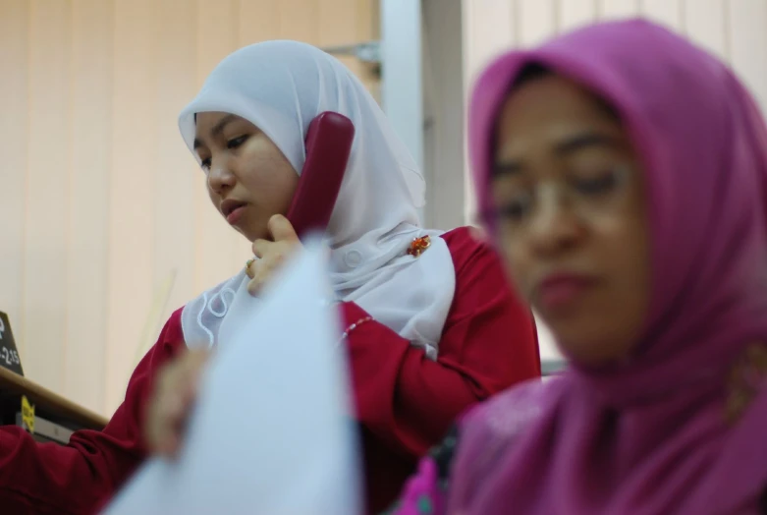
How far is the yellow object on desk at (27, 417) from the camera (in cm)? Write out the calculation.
Endpoints: (26, 397), (28, 431)
Physical size ~ 4.6 cm
Apparent size = sqrt((28 - 26)**2 + (431 - 397)**2) = 34 px
Focal length ~ 1950 px
Distance = focal length * physical size / apparent size = 1950 * 4.6 / 34 = 263.8 cm
